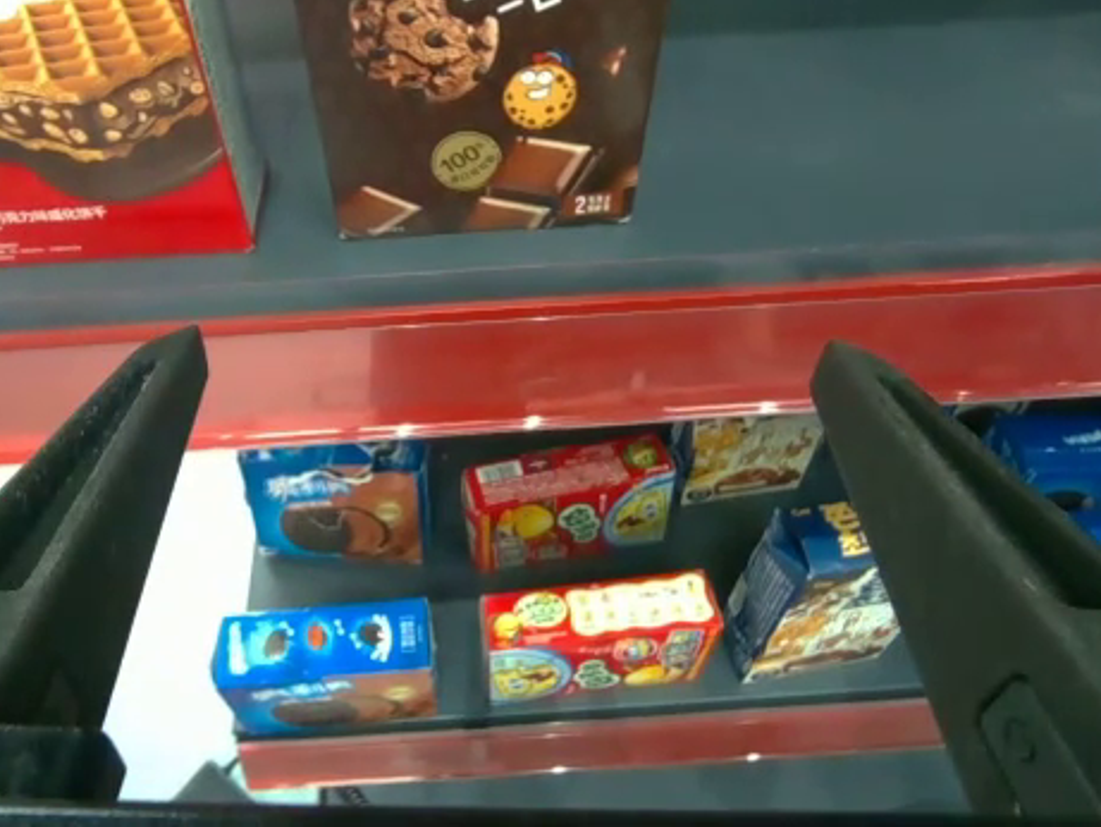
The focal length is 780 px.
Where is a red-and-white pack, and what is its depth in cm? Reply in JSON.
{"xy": [603, 636], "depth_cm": 49.4}
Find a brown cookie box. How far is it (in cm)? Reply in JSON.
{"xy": [483, 87], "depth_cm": 20.3}
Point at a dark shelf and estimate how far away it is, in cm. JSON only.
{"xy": [880, 170], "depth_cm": 25.6}
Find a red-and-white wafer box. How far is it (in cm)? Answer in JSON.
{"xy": [41, 111], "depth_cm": 20.1}
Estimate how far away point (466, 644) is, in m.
0.56
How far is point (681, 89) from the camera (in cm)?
28.9
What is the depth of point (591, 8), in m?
0.19
